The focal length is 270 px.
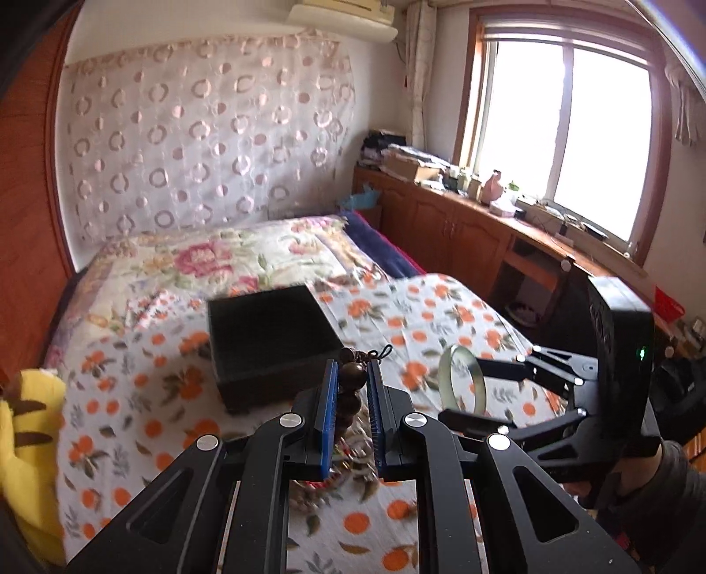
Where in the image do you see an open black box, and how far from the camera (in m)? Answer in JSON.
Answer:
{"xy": [274, 340], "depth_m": 0.322}

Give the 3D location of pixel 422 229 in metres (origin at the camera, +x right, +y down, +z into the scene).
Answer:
(0.459, -0.466, 1.695)

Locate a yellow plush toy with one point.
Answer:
(27,433)

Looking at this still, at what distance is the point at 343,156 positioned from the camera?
6.763ft

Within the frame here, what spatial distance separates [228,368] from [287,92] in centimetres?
206.9

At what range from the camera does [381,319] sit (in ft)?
1.285

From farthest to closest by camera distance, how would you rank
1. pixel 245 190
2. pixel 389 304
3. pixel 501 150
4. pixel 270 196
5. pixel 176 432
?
pixel 270 196
pixel 245 190
pixel 501 150
pixel 389 304
pixel 176 432

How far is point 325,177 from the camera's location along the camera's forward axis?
2.070 metres

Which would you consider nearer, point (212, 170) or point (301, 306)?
point (301, 306)

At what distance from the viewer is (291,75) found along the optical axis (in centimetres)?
144.7

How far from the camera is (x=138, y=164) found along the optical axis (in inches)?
49.81

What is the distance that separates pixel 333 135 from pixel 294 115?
0.371 m

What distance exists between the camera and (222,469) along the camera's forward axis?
58 millimetres

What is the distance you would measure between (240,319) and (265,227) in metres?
1.110

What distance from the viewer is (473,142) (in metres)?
1.650

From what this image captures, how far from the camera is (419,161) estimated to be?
1.590 metres

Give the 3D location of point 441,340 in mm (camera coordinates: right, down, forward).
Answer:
(125, 56, 368)

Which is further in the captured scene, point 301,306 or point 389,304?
point 389,304

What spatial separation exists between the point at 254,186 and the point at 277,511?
7.098 ft
